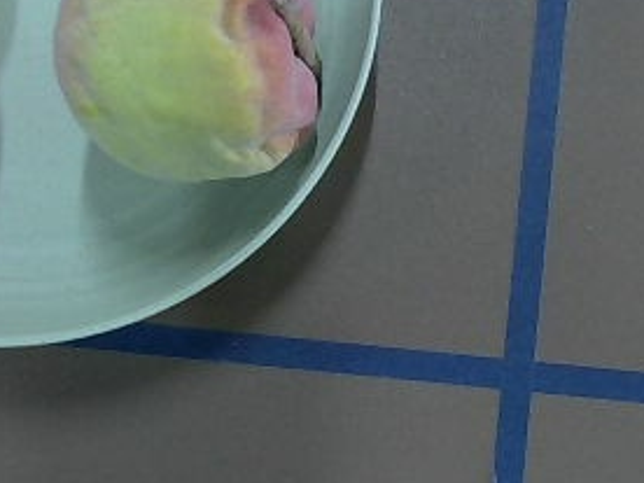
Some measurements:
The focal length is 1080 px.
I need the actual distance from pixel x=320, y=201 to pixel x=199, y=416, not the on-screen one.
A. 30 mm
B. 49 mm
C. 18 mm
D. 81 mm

D

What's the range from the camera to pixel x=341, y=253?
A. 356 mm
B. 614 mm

A

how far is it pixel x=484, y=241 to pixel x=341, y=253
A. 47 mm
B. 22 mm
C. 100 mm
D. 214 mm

A

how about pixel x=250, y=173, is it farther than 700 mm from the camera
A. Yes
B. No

B

